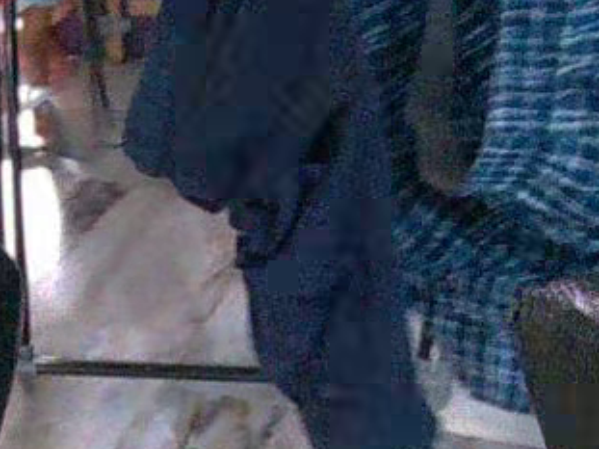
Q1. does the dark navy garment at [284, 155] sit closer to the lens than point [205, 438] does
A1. Yes

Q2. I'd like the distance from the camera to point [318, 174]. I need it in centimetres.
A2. 41.5cm

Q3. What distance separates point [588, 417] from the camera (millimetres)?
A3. 88mm

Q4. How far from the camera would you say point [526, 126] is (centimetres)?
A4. 41.8cm

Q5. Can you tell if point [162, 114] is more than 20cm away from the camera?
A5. Yes

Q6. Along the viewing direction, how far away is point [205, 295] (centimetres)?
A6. 121.8cm

